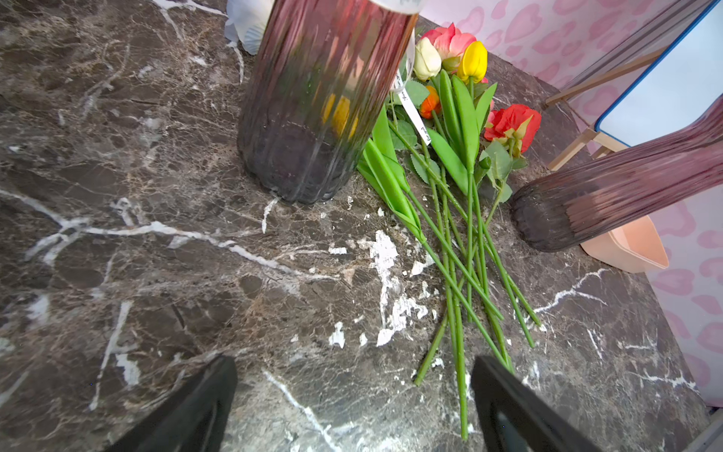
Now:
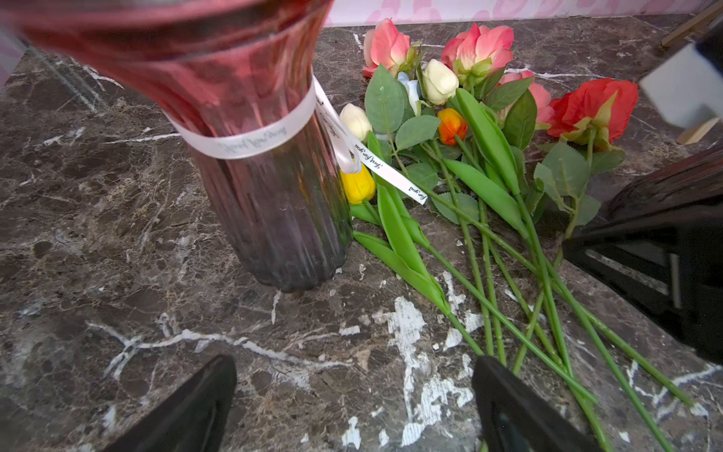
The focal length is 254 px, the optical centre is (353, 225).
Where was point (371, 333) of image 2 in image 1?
[356, 256]
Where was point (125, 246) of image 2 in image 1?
[56, 104]
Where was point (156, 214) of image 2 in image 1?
[108, 80]
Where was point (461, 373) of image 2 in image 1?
[421, 294]
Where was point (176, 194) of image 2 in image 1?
[139, 65]
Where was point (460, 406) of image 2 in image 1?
[419, 318]
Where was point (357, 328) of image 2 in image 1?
[344, 249]
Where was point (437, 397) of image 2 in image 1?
[404, 311]
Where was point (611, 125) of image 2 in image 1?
[523, 140]
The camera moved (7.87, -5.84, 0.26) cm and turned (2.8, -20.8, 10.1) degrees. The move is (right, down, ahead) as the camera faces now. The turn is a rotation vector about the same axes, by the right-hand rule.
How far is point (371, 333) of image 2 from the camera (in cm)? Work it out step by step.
Match in image 1: (356, 256)
Lens distortion: small
Corrected for the turn = (356, 256) rotated by (-2.8, 20.8, -10.1) degrees = (460, 262)
Disparity in x = 460 − 371 = 89 px
Pixels from centre = 460 − 353 = 107 px
Depth = (focal length × move right − pixels from centre × move ahead) ÷ disparity = (254 × 7.87 − 107 × 0.26) ÷ 89 = (1998.98 − 27.82) ÷ 89 = 1971.16 ÷ 89 = 22.1 cm
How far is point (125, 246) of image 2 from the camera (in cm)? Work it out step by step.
Match in image 1: (56, 104)
Lens distortion: small, but non-square pixels can throw off triangulation
Estimated depth ≈ 24.8 cm
